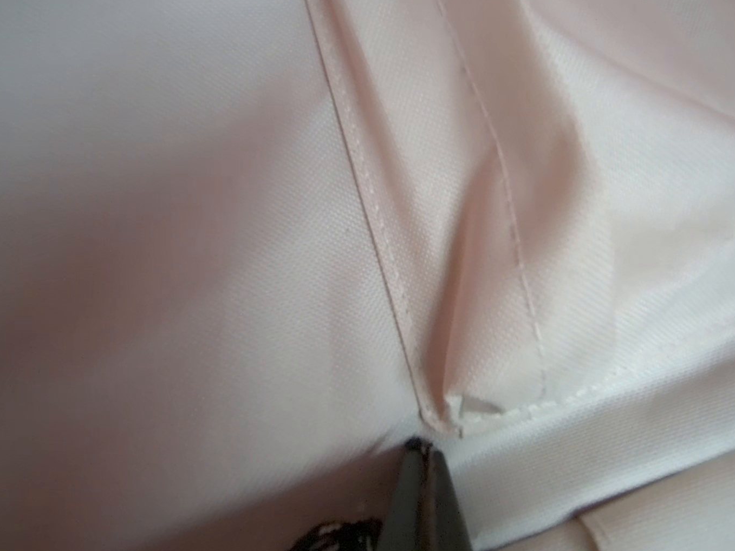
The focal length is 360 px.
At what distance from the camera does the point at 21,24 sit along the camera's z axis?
117 mm

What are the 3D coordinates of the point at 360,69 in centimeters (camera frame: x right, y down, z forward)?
(-0.1, -5.5, 10.4)

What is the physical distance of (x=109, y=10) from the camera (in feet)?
0.391

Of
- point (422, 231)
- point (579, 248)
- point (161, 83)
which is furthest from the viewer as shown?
point (161, 83)

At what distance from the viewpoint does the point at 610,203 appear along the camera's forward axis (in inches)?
3.01

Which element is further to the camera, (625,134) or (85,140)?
(85,140)

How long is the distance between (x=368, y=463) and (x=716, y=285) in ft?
0.302

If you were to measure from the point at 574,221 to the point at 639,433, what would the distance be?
0.168 feet

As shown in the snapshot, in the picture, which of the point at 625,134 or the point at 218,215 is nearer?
the point at 625,134

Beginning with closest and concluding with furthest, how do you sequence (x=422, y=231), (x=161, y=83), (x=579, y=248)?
(x=579, y=248), (x=422, y=231), (x=161, y=83)

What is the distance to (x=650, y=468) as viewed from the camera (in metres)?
0.079

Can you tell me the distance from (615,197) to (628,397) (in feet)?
0.149

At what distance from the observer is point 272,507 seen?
9.0cm

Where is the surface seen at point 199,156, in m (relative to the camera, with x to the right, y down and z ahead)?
(-0.045, -0.031, 0.109)

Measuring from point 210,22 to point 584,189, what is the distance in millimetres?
117

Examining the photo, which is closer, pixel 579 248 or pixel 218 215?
pixel 579 248

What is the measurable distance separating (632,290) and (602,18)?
7.6cm

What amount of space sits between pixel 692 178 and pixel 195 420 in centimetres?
13.1

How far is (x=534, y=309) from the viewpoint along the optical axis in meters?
0.077

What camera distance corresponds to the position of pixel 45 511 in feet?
0.302

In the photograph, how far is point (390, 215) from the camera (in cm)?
9.7

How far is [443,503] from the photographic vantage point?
74 millimetres

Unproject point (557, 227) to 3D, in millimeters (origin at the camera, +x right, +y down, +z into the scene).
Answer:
(42, -10, 75)
